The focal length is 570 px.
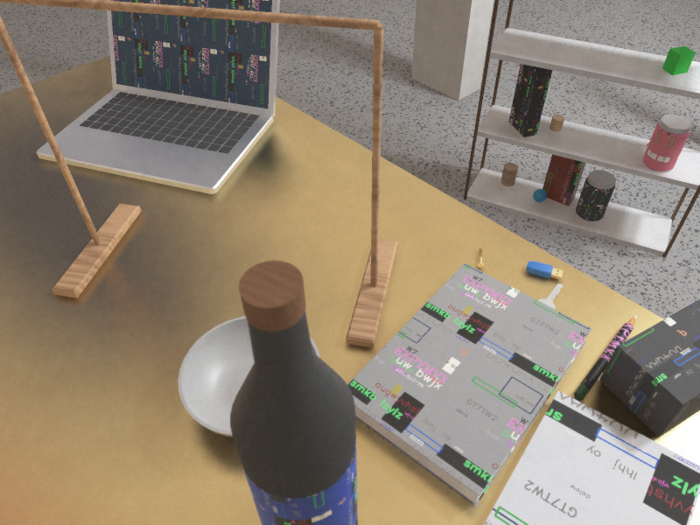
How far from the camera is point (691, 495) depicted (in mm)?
479

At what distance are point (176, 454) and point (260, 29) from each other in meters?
0.636

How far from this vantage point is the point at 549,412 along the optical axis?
21.08 inches

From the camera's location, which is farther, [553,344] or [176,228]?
[176,228]

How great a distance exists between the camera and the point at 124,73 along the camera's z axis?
0.973 metres

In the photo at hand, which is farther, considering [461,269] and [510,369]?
[461,269]

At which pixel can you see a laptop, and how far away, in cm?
(179,96), 95.8 cm

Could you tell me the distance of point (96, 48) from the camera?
2535 mm

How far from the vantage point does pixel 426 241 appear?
723 mm

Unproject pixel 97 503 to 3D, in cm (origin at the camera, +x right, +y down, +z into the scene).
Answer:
(-21.9, 20.9, 49.6)

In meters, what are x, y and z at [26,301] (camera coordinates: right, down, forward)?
(-0.375, 0.045, 0.663)

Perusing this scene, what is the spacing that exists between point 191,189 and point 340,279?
0.899 feet

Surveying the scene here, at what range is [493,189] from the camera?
5.765 ft

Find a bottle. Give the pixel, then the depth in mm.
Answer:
(292, 410), 305 mm

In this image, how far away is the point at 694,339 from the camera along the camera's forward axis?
1.767 ft

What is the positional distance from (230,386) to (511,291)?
12.47 inches

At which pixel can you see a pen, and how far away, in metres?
[604,360], 0.578 metres

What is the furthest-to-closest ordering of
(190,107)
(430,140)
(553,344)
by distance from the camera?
(430,140), (190,107), (553,344)

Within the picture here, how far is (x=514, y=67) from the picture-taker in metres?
2.341

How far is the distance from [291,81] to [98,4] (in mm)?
1880

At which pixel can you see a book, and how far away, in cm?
(466, 378), 55.2 cm
